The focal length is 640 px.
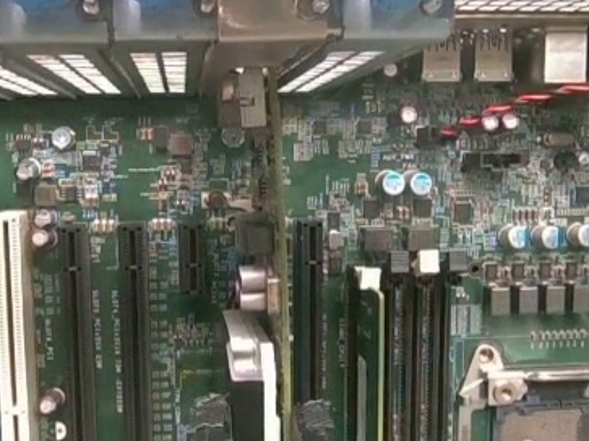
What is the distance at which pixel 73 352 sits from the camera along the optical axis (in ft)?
0.719

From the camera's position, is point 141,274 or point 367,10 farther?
point 141,274

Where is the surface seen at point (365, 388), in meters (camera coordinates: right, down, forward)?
(0.024, 0.058, 0.226)

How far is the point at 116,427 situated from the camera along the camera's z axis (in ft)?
0.742

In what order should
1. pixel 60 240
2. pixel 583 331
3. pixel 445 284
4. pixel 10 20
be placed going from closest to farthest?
pixel 10 20, pixel 60 240, pixel 445 284, pixel 583 331

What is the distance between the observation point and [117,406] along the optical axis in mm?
226

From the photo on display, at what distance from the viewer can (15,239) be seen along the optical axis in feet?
0.663

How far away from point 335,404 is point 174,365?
6.0cm

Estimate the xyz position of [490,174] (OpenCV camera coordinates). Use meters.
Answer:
(0.071, -0.017, 0.240)

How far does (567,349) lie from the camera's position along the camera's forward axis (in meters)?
0.252

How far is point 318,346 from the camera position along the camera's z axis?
0.756 feet

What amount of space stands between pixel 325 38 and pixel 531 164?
15.1 cm

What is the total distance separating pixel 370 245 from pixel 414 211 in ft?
0.069

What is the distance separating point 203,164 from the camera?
0.222 m

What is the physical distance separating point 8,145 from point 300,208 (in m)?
0.104

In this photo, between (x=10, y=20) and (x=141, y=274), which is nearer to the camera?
(x=10, y=20)

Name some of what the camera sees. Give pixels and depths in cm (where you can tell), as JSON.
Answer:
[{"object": "motherboard", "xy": [182, 224], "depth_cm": 21.9}, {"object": "gpu", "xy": [253, 419]}]

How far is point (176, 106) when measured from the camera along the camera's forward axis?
0.219 meters
